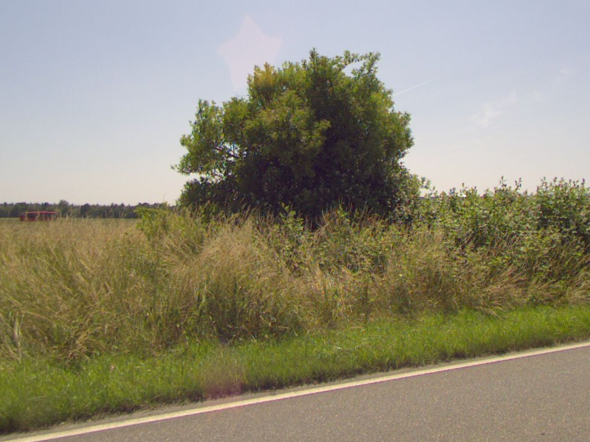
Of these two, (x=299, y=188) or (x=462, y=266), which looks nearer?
(x=462, y=266)

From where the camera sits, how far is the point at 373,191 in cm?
1477

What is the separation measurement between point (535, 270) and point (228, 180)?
861cm

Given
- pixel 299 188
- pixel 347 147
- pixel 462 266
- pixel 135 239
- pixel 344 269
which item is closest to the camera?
pixel 344 269

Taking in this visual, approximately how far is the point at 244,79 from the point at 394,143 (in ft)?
15.3

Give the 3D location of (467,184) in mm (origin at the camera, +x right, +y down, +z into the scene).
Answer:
(4374, -908, 15267)

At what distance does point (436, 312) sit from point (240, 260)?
3338 millimetres

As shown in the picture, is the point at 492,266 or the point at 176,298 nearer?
the point at 176,298

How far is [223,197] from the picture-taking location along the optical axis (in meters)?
15.9

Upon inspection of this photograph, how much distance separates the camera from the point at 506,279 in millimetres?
11224

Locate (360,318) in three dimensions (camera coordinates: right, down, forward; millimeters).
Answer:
(946, 1377, 8780)

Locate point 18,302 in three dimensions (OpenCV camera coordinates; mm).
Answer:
(-3329, 944, 6915)

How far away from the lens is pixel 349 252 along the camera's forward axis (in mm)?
9683

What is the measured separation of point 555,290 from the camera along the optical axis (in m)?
11.3

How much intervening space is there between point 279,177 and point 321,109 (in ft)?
6.49

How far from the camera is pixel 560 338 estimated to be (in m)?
7.87

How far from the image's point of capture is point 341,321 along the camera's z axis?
8.28m

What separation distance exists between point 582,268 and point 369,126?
6059 mm

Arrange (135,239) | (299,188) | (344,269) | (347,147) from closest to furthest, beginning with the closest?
(344,269) < (135,239) < (299,188) < (347,147)

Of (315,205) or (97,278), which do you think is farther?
(315,205)

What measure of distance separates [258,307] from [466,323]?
8.83 ft

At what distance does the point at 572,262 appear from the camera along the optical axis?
12078mm

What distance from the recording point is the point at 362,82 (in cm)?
1562
